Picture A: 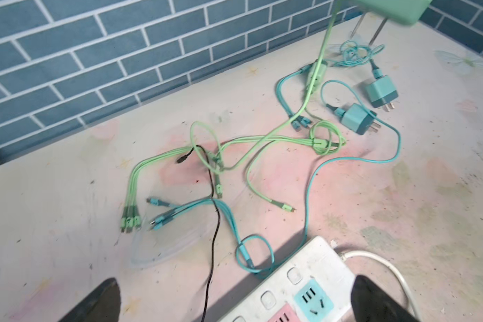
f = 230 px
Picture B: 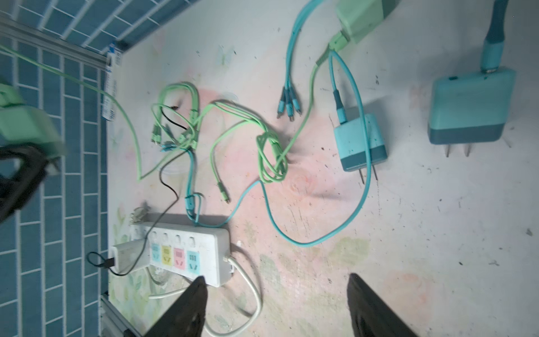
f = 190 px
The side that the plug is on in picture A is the right.
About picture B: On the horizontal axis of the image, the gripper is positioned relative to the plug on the left.
